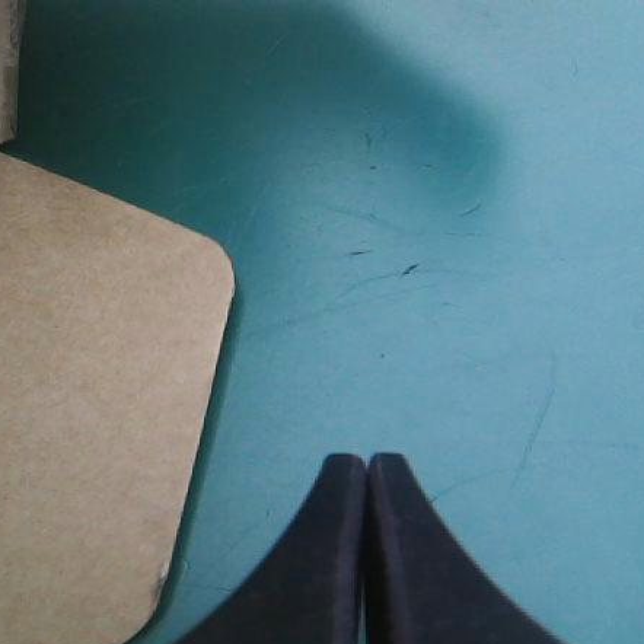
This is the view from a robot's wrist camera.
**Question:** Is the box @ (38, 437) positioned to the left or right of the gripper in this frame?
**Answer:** Left.

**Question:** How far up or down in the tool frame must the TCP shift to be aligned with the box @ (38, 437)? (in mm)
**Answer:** Down by 35 mm.

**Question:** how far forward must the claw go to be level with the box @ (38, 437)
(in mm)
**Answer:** 82 mm.

